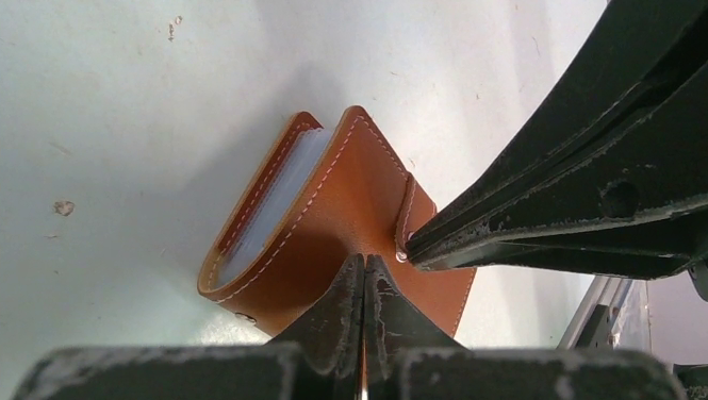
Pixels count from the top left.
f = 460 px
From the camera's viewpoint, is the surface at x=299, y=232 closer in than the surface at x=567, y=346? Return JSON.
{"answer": true}

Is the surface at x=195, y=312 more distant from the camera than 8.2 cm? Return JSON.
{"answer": true}

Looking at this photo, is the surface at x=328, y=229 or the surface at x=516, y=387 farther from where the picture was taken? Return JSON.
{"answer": "surface at x=328, y=229"}

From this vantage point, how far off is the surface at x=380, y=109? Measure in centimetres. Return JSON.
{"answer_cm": 20.0}

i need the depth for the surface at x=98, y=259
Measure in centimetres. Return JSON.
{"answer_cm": 11.9}

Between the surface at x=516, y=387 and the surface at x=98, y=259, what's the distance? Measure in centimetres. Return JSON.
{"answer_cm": 11.7}

